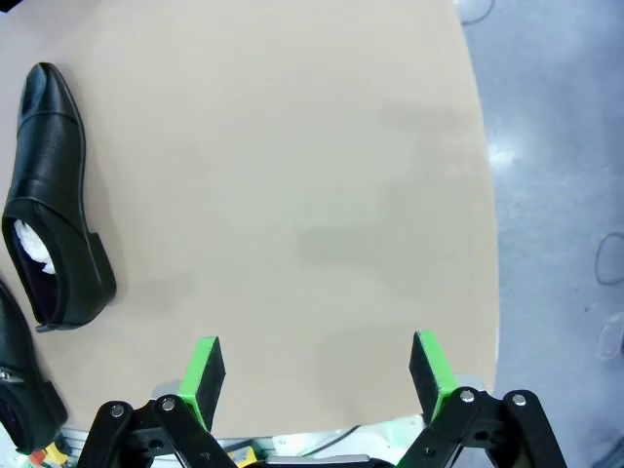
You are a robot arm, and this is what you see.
What's the distance to point (529, 100) from the camera position? [inches] Just the number.
43.3

Distance of point (312, 398) from the lens? [inches] Just the number.
13.8

i need the depth for point (246, 266)
[inches] Just the number.
12.7

Please give distance of point (312, 398) from point (49, 96). [inches] Just the number.
16.2

Relative to the camera, is point (510, 323) nearer than point (49, 96)? Write 1 for yes and 0 for no.
0

Point (331, 355) — depth? [inches] Just the number.
13.4

